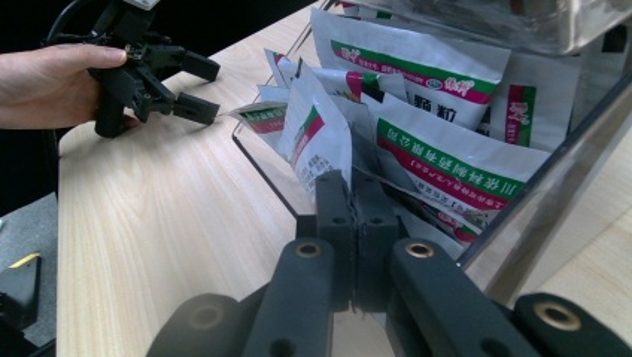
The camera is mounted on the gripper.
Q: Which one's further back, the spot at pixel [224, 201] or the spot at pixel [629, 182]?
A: spot at pixel [224, 201]
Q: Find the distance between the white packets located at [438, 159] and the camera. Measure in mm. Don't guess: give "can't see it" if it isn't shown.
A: 104
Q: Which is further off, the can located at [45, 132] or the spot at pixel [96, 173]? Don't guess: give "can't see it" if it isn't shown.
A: can't see it
